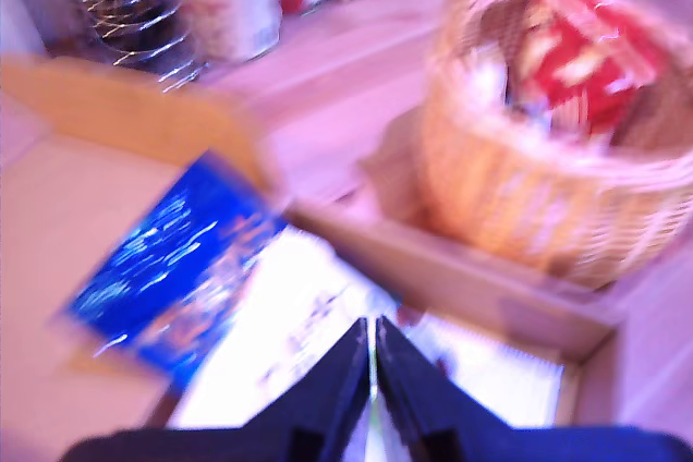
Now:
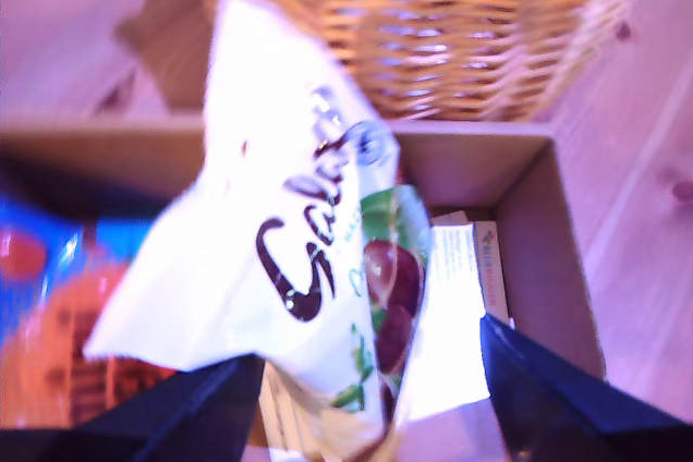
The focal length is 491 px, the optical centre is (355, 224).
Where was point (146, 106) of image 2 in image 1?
[368, 206]
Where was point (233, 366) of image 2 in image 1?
on the gripper
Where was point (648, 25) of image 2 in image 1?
out of view
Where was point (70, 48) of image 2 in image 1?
[329, 168]
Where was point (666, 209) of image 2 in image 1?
out of view
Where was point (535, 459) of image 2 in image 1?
on the gripper
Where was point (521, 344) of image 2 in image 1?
on the gripper
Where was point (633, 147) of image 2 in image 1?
out of view
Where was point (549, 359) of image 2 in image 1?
on the gripper
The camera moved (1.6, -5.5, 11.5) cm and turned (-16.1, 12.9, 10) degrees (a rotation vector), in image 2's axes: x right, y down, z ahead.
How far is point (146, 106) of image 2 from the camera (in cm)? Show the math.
Match in image 1: (368, 206)
Lens distortion: small
Corrected for the turn = (368, 206) rotated by (16.1, -12.9, -10) degrees = (237, 69)
Disparity in x = 237 − 146 = 91 px
Pixels from centre = 237 − 355 = -118 px
Depth = (focal length × move right − pixels from centre × move ahead) ÷ disparity = (491 × 1.6 − (-118) × 11.5) ÷ 91 = (785.6 − (-1357)) ÷ 91 = 2142.6 ÷ 91 = 23.5 cm
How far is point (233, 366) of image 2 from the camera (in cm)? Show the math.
Match in image 1: it moves with the camera, so can't triangulate
Depth ≈ 10.6 cm
